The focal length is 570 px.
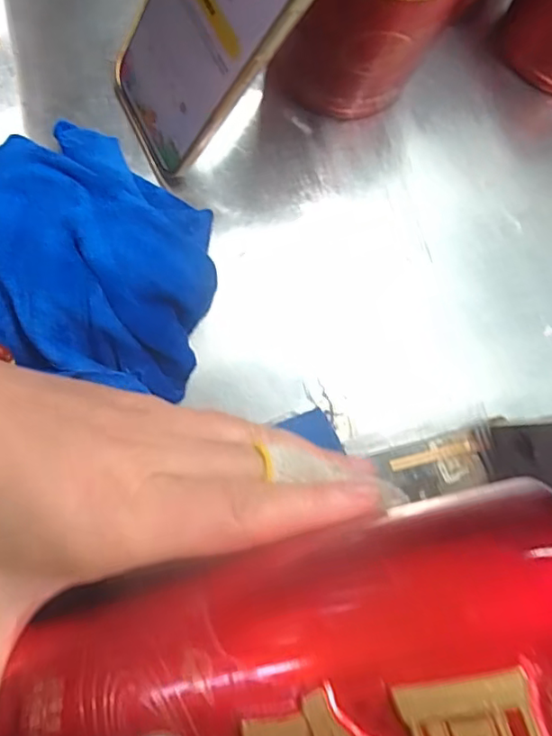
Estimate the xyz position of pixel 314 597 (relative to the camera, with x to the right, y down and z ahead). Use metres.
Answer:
(0.009, 0.062, 0.182)

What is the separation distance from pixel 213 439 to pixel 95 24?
25.0 cm

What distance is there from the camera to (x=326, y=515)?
19.3 cm

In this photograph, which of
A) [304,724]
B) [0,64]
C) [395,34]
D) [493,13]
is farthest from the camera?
[493,13]

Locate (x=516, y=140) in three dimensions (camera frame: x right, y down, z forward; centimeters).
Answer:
(13.1, -12.7, 31.2)

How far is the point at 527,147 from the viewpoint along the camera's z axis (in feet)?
1.024

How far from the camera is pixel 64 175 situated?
247mm

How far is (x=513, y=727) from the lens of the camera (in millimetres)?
145

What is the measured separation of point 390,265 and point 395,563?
0.537ft

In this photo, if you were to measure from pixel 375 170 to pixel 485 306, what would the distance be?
89 millimetres

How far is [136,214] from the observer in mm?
250

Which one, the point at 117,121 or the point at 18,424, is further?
the point at 117,121

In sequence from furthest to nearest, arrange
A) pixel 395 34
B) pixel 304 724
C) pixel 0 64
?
pixel 0 64 → pixel 395 34 → pixel 304 724

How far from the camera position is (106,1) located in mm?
292

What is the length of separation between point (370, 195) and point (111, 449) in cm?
19.3

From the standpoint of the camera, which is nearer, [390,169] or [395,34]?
[395,34]

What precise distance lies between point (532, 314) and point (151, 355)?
7.45 inches

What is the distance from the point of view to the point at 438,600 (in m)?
0.174

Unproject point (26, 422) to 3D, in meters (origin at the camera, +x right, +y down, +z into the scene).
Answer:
(-0.084, 0.017, 0.189)

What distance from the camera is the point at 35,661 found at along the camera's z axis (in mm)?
186

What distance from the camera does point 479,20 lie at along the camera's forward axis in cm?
32.1

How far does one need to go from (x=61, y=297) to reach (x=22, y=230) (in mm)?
39

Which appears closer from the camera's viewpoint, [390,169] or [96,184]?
[96,184]
